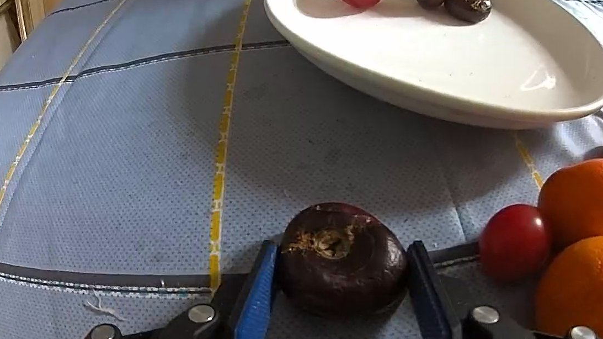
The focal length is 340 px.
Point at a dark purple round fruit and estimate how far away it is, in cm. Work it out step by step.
Pixel: (342, 263)
Edge pixels: (278, 256), (406, 263)
Span in pixels = sqrt((406 - 278)**2 + (263 - 256)**2) = 128 px
Real span ~ 4.4 cm
Distance from the camera = focal length * real span / span in pixels = 340 * 4.4 / 128 = 11.7 cm
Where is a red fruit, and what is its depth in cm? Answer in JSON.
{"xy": [513, 240], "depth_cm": 11.1}
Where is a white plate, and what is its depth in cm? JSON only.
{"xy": [529, 66], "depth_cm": 21.4}
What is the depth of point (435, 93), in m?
0.133
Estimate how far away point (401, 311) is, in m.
0.116
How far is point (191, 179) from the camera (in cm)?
15.0
